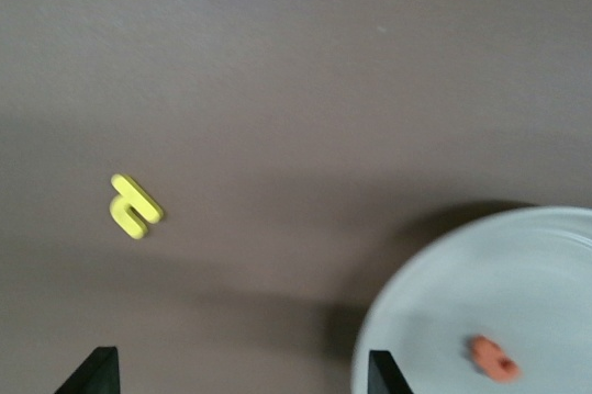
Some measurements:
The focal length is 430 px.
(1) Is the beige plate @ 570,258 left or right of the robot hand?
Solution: Right.
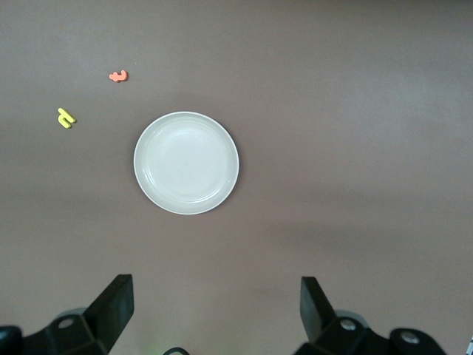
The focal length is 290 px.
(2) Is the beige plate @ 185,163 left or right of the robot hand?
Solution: Left.
